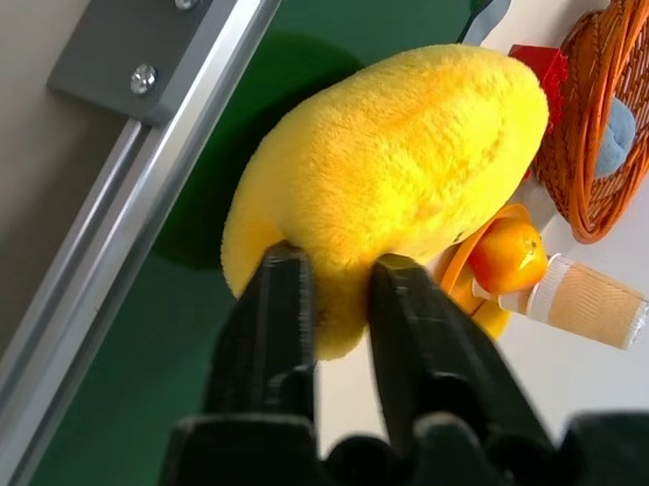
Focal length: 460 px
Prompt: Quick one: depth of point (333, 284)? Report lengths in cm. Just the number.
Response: 9.3

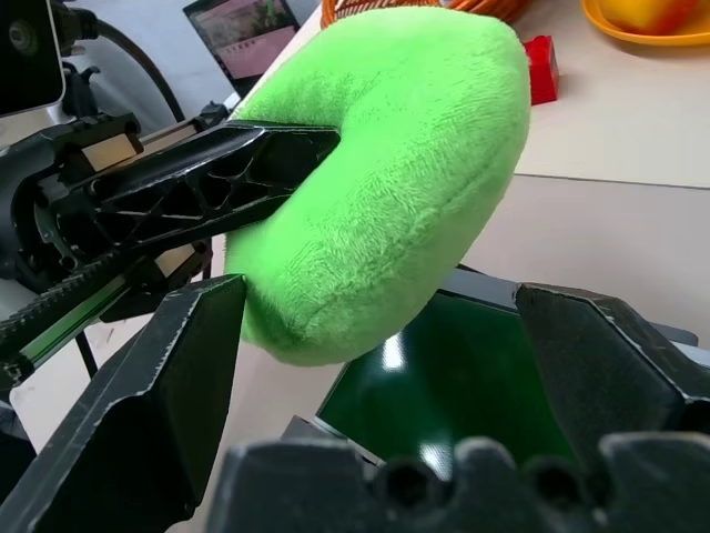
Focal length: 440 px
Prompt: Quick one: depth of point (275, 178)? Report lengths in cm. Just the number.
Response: 11.1

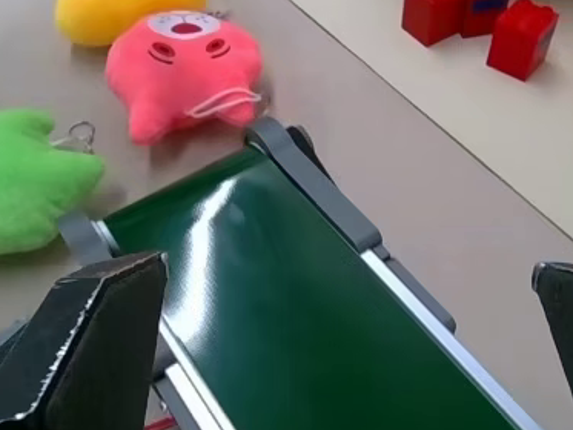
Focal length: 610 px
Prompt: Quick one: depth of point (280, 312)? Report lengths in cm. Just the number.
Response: 23.2

